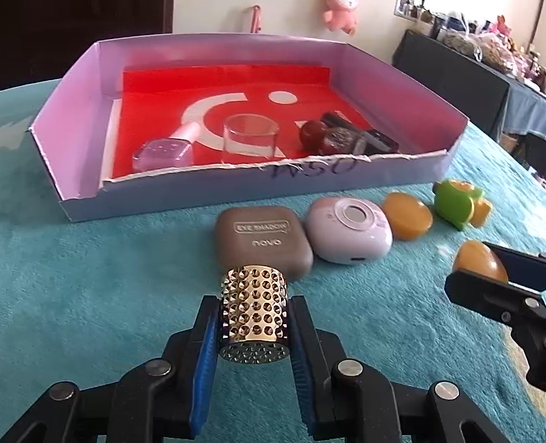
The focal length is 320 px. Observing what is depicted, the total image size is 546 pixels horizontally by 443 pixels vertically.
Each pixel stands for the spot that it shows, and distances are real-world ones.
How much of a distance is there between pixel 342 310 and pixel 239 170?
3.64 inches

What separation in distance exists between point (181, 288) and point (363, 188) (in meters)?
0.155

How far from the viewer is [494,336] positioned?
0.509 ft

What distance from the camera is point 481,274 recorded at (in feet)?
0.460

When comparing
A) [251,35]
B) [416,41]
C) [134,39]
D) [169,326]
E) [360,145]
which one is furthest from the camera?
[416,41]

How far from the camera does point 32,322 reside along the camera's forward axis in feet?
0.397

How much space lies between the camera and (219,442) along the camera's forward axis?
0.104m

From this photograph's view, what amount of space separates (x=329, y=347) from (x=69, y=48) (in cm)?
115.1

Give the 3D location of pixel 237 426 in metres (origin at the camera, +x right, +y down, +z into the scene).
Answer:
(-0.013, 0.083, 0.110)

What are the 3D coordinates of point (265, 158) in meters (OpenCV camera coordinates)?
(-0.005, -0.045, 0.226)

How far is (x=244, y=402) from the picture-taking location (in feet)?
0.389

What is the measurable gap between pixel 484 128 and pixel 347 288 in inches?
47.47

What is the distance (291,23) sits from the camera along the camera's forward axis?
3.839 feet

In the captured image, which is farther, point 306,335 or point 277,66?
point 277,66

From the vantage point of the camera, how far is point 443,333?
15.5 cm

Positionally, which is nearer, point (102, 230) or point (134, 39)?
point (102, 230)

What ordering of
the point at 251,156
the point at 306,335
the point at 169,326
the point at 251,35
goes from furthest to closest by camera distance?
1. the point at 251,35
2. the point at 251,156
3. the point at 169,326
4. the point at 306,335

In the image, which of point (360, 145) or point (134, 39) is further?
point (134, 39)

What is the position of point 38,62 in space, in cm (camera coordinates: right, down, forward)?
(-81.1, -56.6, 80.3)

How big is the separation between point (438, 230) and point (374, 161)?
0.245 feet

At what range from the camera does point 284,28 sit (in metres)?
1.175

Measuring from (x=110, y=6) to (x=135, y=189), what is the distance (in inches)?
36.72

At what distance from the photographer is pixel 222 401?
117mm
